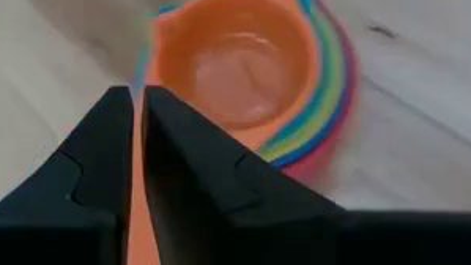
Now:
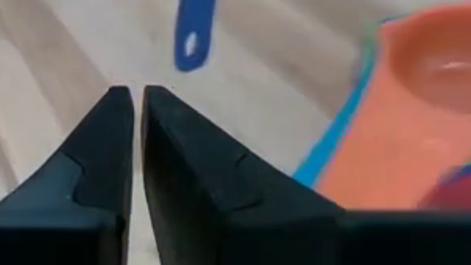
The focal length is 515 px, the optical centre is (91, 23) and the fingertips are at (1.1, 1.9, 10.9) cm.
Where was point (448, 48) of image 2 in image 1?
[220, 37]
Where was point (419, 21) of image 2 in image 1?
[192, 12]
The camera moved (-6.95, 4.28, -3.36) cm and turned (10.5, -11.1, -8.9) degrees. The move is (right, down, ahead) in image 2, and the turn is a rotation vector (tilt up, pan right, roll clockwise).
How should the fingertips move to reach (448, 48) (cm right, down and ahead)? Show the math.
Match in image 1: (220, 37)
Lens distortion: small
With the camera's turn undone = (220, 37) rotated by (-10.5, 11.1, 8.9) degrees = (326, 168)
Disparity in x = 326 - 448 = -122 px
Pixels from centre = 326 - 91 = 235 px
Depth = (focal length * move right - pixels from centre * move ahead) / disparity = (515 * (-6.95) - 235 * (-3.36)) / (-122) = (-3579.25 - (-789.6)) / (-122) = -2789.65 / (-122) = 22.9 cm
Right of the camera ≈ 16.1 cm
Down from the camera ≈ 1.1 cm
Offset = (right, down, depth) - fingertips = (16.1, 1.1, 22.9) - (1.1, 1.9, 10.9) = (15.0, -0.8, 12.0) cm
Would the fingertips close on that exact spot? no
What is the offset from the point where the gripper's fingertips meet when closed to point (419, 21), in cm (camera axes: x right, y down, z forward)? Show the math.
Match in image 1: (192, 12)
Lens distortion: small
With the camera's turn undone = (192, 12) rotated by (-10.5, 11.1, 8.9) degrees = (296, 135)
Disparity in x = 296 - 419 = -123 px
Pixels from centre = 296 - 91 = 205 px
Depth = (focal length * move right - pixels from centre * move ahead) / disparity = (515 * (-6.95) - 205 * (-3.36)) / (-123) = (-3579.25 - (-688.8)) / (-123) = -2890.45 / (-123) = 23.5 cm
Right of the camera ≈ 15.2 cm
Down from the camera ≈ -0.1 cm
Offset = (right, down, depth) - fingertips = (15.2, -0.1, 23.5) - (1.1, 1.9, 10.9) = (14.1, -2.0, 12.6) cm
Would the fingertips close on that exact spot? no
